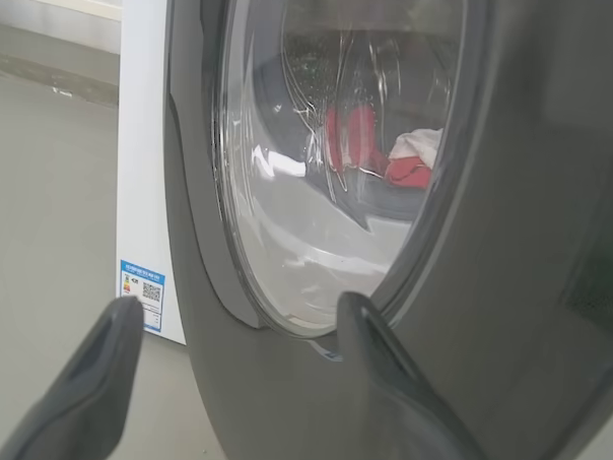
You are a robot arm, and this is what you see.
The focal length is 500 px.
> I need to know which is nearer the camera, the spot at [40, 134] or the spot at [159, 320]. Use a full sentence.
Looking at the spot at [40, 134] and the spot at [159, 320], the camera sits closer to the spot at [159, 320].
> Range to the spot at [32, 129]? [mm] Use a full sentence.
Seen from the camera, the spot at [32, 129] lies at a depth of 1096 mm.
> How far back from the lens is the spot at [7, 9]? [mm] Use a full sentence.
From the lens, the spot at [7, 9] is about 1165 mm away.
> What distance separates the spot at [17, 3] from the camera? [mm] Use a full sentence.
The camera's distance to the spot at [17, 3] comes out to 1164 mm.
